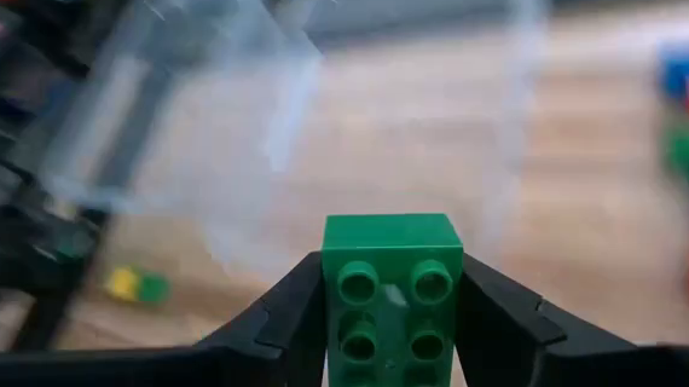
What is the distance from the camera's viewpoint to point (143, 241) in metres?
0.536

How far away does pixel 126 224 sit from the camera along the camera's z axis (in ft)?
1.873

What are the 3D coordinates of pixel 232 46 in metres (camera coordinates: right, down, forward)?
(-0.168, -0.221, 0.595)

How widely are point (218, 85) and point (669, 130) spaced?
1.822ft

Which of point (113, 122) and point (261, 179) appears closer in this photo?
point (261, 179)

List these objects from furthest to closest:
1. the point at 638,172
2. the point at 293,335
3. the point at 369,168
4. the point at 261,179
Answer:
the point at 261,179, the point at 369,168, the point at 638,172, the point at 293,335

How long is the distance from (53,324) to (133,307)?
0.446 feet

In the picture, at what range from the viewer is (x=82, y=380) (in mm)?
36

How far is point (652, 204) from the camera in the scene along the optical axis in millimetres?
281

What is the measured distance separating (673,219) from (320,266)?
0.299 metres

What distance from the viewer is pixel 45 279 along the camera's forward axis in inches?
20.12

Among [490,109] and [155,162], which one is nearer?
[490,109]

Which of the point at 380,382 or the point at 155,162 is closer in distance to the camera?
the point at 380,382

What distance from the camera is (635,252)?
10.81 inches

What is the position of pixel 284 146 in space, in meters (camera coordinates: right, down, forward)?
(-0.073, -0.057, 0.484)

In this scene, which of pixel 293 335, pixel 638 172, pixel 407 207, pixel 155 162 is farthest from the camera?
pixel 155 162

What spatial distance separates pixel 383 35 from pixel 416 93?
10.7cm

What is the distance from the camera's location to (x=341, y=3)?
1.812ft

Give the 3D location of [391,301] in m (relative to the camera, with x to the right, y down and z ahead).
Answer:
(0.011, 0.025, 0.090)

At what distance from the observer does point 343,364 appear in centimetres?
9.5

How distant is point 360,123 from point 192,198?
24.9cm

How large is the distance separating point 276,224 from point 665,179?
1.162 ft

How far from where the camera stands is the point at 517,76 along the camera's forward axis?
1.237 feet
